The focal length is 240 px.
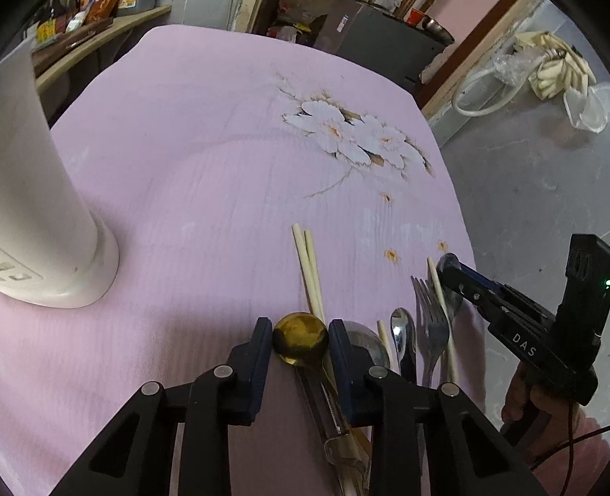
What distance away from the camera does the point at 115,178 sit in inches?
5.04

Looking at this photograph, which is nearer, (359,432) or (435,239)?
(359,432)

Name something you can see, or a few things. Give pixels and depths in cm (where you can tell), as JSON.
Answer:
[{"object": "desk", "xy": [192, 178], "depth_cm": 14.7}, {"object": "gold spoon", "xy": [302, 338], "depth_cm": 11.3}, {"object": "white holder", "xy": [35, 210]}]

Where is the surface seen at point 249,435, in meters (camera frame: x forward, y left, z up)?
(0.094, 0.028, -0.094)

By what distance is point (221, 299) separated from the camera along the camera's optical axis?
123mm

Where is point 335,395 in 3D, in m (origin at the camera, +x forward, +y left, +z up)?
(0.111, -0.017, -0.077)

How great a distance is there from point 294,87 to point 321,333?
268mm

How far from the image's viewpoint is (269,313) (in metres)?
0.13

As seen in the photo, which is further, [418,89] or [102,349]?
[418,89]

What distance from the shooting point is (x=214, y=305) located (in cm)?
12.0

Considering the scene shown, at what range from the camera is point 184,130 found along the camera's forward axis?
16.3cm

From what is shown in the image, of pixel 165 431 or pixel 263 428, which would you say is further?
pixel 263 428

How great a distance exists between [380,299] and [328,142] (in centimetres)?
15.1

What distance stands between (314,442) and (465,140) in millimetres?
982

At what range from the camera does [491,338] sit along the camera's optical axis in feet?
1.63

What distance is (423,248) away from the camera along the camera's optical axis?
0.634 feet

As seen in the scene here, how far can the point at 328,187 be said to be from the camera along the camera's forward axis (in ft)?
0.59

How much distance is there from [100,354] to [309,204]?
0.534 feet
